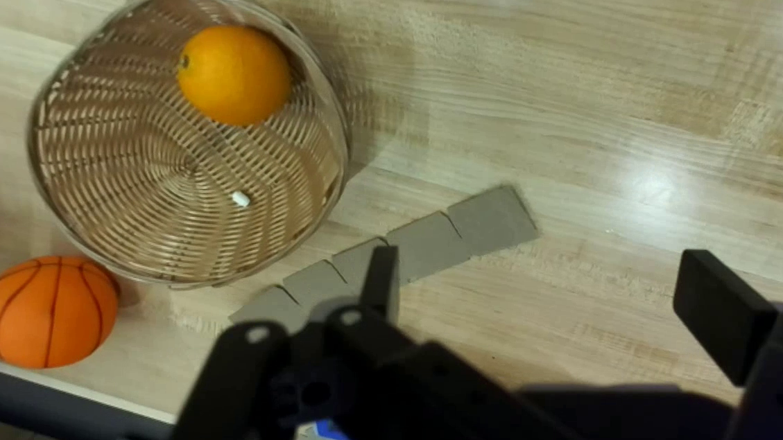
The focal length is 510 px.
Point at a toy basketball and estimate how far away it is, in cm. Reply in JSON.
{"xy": [55, 312], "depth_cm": 36.6}
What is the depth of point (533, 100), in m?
0.302
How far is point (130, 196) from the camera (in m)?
0.359
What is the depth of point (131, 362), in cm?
48.6
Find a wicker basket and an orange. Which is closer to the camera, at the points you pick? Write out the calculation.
Wicker basket: at (166, 221), depth ≈ 36.7 cm
Orange: at (234, 75), depth ≈ 26.1 cm
Comparison: 26.1 < 36.7
Closer to the camera: orange
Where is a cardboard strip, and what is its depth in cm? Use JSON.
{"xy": [433, 245], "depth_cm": 36.0}
